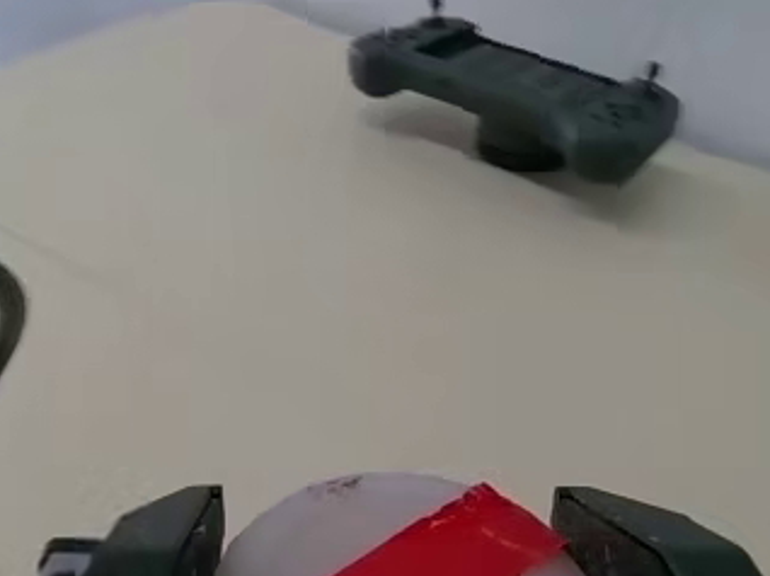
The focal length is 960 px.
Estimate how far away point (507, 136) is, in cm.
59.2
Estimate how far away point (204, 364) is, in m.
0.44
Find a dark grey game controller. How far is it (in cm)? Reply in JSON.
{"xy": [553, 114], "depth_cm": 54.2}
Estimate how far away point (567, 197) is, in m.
0.58
